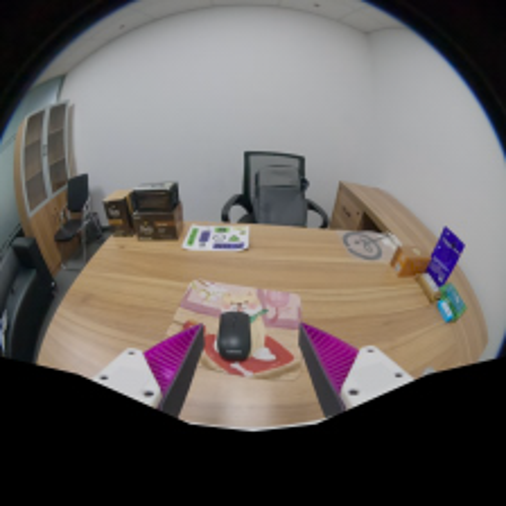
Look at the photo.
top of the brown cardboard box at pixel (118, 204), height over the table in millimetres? 149 mm
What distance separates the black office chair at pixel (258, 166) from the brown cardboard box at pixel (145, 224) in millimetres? 940 mm
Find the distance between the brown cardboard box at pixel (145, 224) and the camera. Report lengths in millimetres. 545 mm
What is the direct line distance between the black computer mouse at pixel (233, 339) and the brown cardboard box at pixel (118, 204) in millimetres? 539 mm
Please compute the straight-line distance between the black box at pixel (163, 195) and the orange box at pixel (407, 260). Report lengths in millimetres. 753 mm
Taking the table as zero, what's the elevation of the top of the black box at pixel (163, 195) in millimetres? 169 mm
